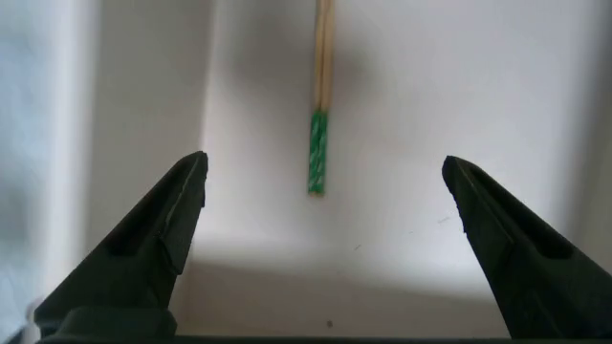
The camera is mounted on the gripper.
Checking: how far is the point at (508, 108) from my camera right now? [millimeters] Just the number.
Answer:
248
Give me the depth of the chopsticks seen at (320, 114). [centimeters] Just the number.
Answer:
25.9
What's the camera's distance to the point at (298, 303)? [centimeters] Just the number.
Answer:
29.0
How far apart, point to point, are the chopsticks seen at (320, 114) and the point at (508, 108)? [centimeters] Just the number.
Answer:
15.0
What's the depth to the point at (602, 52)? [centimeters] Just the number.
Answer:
23.6
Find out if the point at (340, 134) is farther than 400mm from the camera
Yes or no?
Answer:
No.
